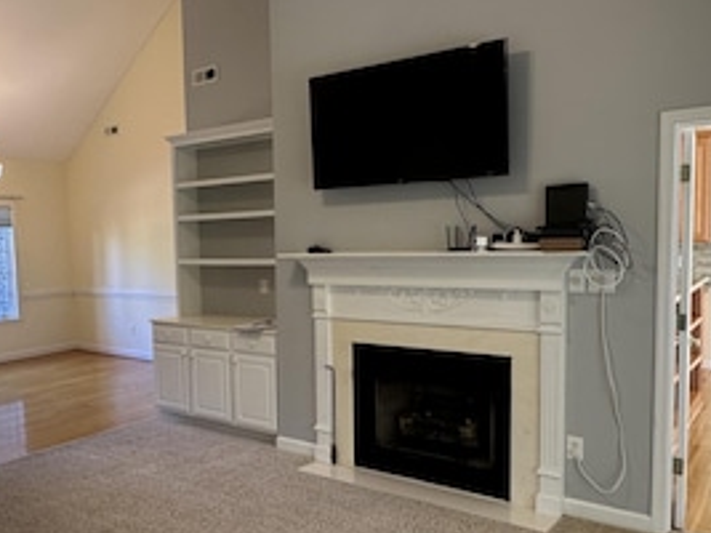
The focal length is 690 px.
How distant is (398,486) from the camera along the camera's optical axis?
4.30m

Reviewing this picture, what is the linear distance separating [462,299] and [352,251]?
2.55 feet

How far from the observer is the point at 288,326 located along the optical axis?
192 inches

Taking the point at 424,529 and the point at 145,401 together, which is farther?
the point at 145,401

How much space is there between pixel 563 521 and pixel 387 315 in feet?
4.76

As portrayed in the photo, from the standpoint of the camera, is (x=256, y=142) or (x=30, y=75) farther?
(x=30, y=75)

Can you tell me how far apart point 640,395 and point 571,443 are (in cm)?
44

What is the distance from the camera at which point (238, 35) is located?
5.53 meters

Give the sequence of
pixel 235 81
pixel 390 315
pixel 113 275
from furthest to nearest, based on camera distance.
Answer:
1. pixel 113 275
2. pixel 235 81
3. pixel 390 315

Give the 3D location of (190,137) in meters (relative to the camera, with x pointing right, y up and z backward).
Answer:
(-1.41, 1.07, -5.60)

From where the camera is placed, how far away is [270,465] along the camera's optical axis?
4.63 meters

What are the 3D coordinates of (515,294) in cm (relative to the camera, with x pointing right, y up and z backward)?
(80, -16, -399)

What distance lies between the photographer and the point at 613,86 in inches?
148

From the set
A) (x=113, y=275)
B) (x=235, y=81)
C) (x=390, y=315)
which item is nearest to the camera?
(x=390, y=315)

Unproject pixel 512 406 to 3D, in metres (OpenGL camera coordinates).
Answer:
(0.81, -0.78, -4.04)

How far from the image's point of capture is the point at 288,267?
15.8 ft

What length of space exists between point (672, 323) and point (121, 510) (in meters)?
3.03

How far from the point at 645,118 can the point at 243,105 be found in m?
3.02

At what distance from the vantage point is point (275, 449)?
498 centimetres

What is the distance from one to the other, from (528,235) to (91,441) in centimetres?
351

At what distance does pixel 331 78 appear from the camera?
4.42m

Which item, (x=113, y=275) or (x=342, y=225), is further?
(x=113, y=275)

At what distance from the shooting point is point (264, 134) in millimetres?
5344
